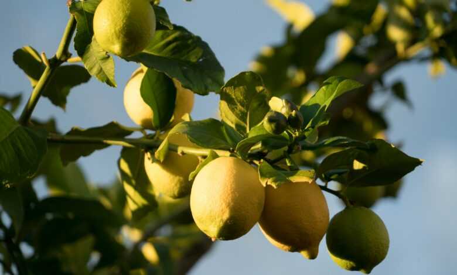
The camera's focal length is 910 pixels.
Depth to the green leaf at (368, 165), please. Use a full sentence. The green leaf at (368, 165) lies at roughly 0.903 m from the camera.
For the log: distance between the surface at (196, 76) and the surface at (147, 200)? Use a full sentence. The vector from the surface at (196, 76) to the surface at (147, 200) has a length of 0.191 m.
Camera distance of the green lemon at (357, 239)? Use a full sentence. The depth at the green lemon at (357, 239) is 0.855 m.
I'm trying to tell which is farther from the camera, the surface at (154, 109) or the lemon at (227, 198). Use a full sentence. Given the surface at (154, 109) and the lemon at (227, 198), the farther one from the lens is the surface at (154, 109).
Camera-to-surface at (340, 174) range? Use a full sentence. Looking through the camera, the surface at (340, 174) is about 0.919 m away.
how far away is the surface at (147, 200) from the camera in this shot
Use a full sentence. The z-distance from the camera to the surface at (147, 200) is 1.043 m.
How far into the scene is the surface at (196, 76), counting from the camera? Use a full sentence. The surface at (196, 76) lies at roughly 0.921 m from the camera.
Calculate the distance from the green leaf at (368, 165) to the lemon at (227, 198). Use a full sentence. Taking depth into account, the green leaf at (368, 165) and the lemon at (227, 198) are 0.175 m apart.
